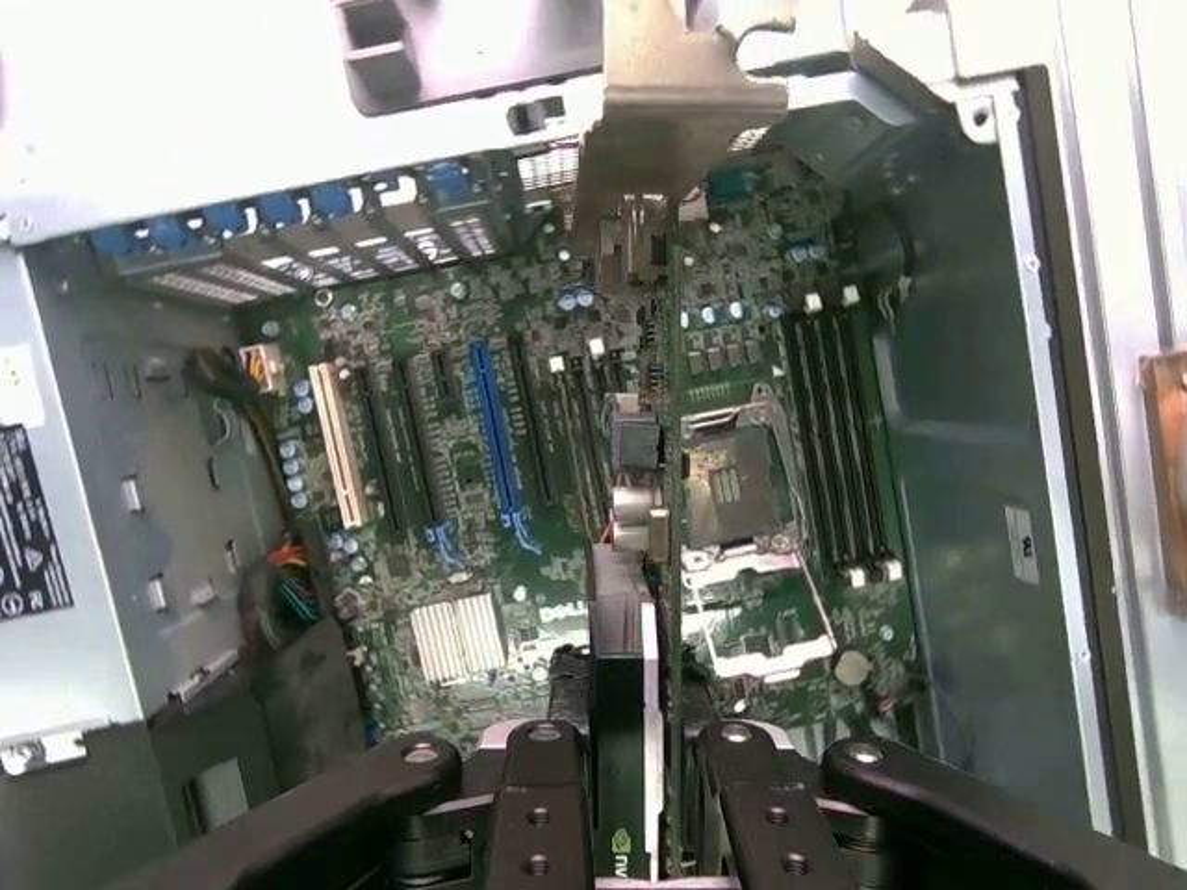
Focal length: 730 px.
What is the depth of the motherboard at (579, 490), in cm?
39.1
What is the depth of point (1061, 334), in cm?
24.4
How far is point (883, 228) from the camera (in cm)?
35.0
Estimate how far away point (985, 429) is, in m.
0.290
